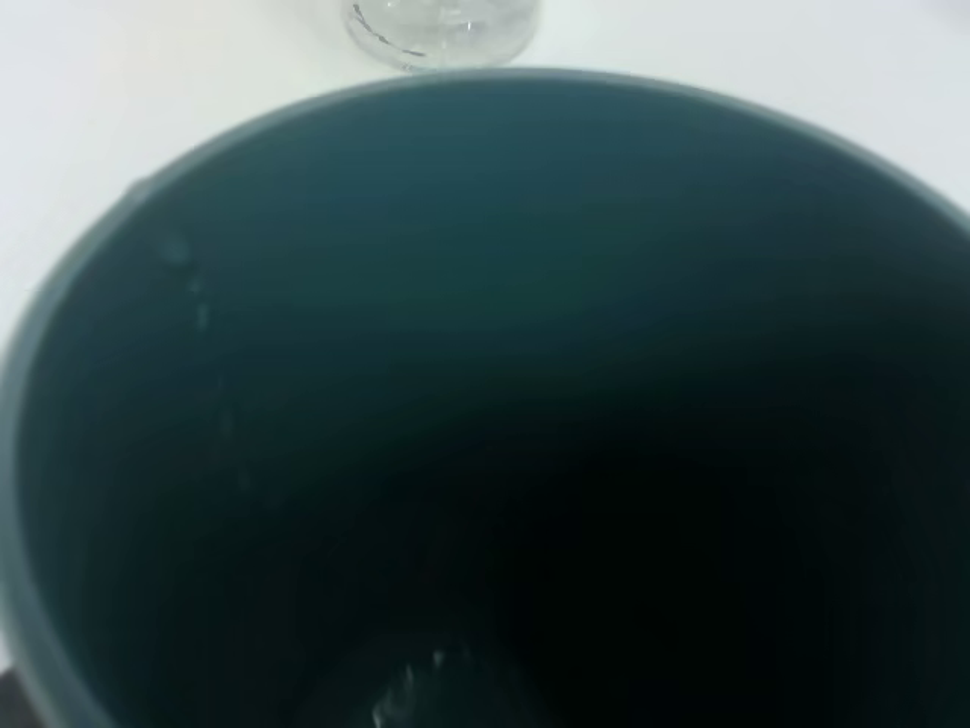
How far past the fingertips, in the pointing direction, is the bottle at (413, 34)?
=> Estimated 0.207 m.
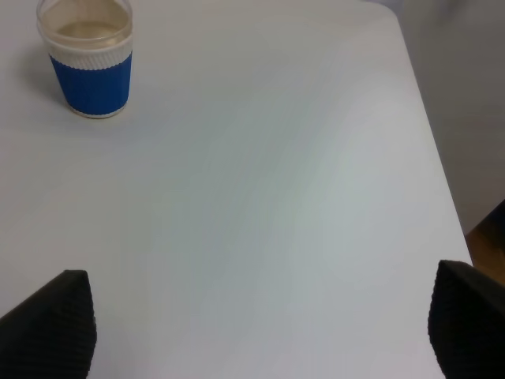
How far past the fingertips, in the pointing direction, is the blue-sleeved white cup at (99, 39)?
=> Estimated 0.222 m.
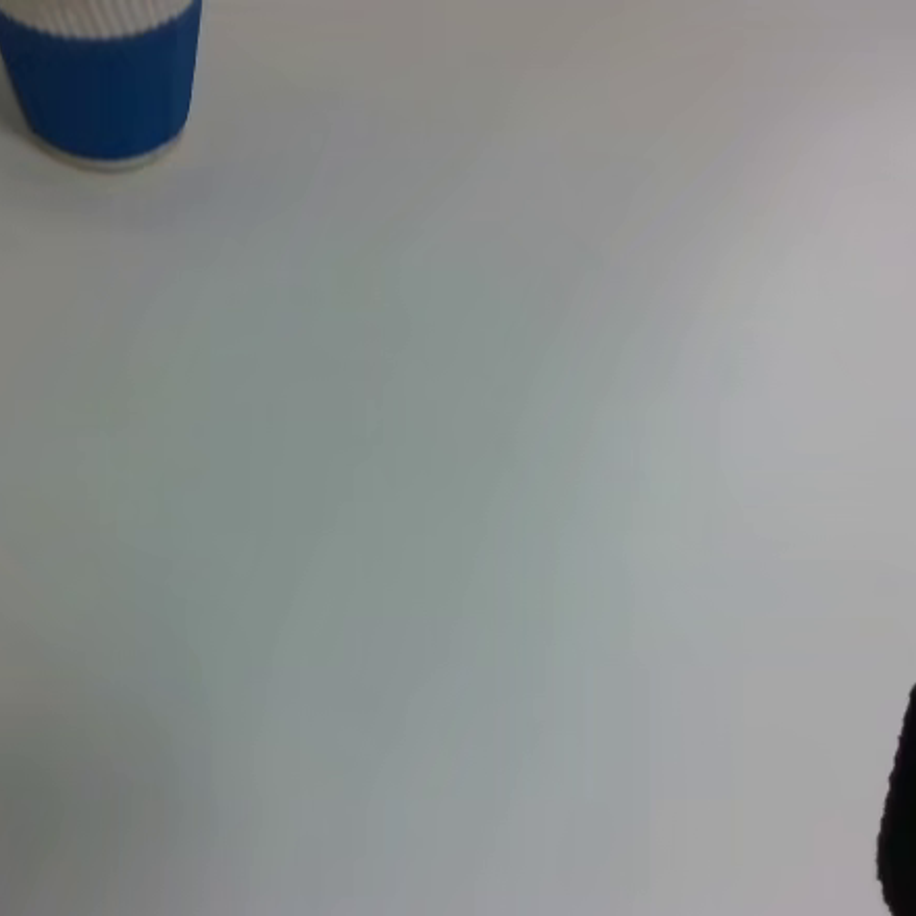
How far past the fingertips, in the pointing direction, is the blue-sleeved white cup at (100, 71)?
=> Estimated 0.230 m.
